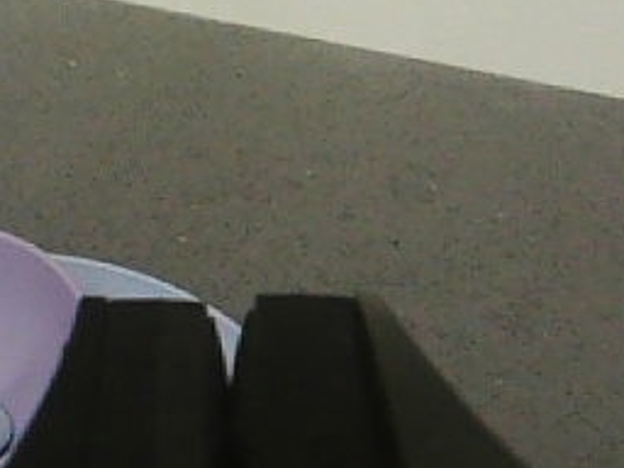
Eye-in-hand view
Between the spot at [310, 54] and the spot at [496, 191], the one that comes first in depth is the spot at [496, 191].
The spot at [342, 125] sits 62 cm from the camera.
The estimated depth of the spot at [69, 91] from the camera is 63 cm.
As the crow flies, the spot at [496, 191] to the spot at [152, 271] is 17 cm.
The camera is separated from the spot at [32, 439] by 9 cm.
The spot at [152, 271] sits 51 cm from the camera.
